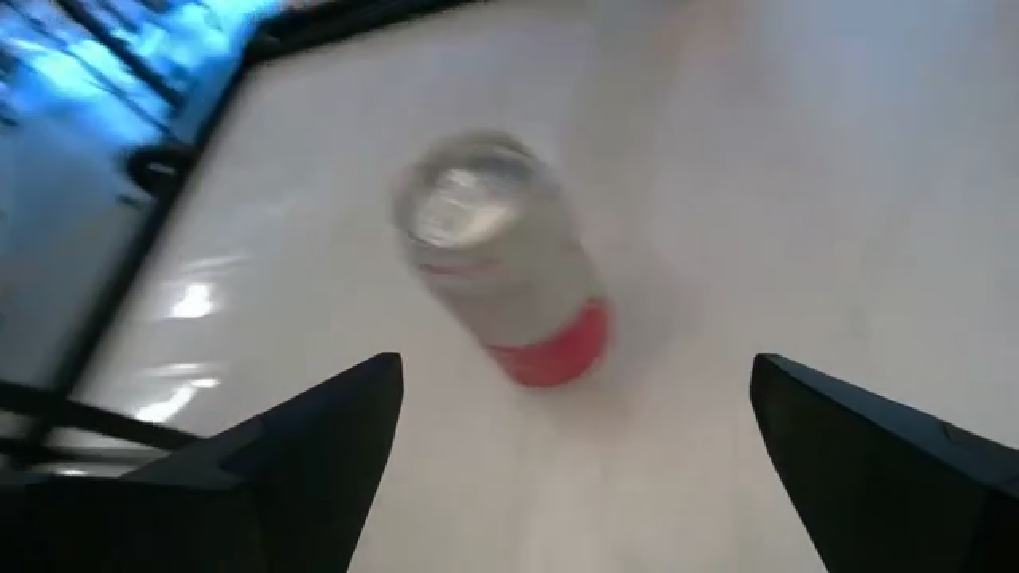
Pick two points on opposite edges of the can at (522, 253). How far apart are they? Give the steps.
Actual size: about 6.2 cm
Edge pixels: (431, 292), (575, 232)
Apparent size = sqrt((575 - 431)^2 + (292 - 232)^2) = 156 px
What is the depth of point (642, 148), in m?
0.338
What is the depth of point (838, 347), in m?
0.236
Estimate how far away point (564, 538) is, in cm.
23.5
